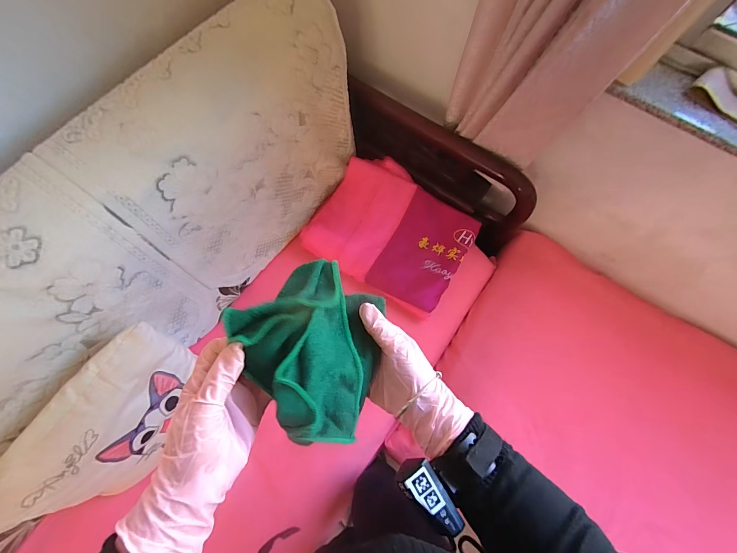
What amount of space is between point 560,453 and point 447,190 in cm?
73.3

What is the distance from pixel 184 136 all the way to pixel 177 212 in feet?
0.431

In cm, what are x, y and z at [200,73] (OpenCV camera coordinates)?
(-28.0, -33.9, 56.0)

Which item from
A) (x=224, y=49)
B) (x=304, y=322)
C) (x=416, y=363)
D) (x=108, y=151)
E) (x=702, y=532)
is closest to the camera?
(x=304, y=322)

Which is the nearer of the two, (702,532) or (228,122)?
(228,122)

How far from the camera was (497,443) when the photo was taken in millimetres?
332

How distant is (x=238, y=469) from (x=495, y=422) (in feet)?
2.325

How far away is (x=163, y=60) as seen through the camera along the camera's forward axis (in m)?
0.570

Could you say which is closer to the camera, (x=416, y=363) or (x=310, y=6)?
(x=416, y=363)

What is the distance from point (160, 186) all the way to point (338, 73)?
17.93 inches

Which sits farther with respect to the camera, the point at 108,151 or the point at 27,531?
the point at 27,531

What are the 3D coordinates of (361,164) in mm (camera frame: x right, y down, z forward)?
(-21, -309, 928)

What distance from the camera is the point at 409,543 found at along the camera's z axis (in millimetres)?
270

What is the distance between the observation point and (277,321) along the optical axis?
0.912 ft

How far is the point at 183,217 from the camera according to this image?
0.616 m

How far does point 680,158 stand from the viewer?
0.675 metres

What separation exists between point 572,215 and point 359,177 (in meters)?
0.611

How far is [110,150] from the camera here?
514 mm

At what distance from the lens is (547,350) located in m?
0.936

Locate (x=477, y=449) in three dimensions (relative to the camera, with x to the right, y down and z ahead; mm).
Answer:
(104, 165, 320)

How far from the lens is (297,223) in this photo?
933 mm

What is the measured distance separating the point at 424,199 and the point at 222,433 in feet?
2.532

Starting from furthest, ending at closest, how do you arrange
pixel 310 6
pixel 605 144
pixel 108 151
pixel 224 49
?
pixel 605 144, pixel 310 6, pixel 224 49, pixel 108 151
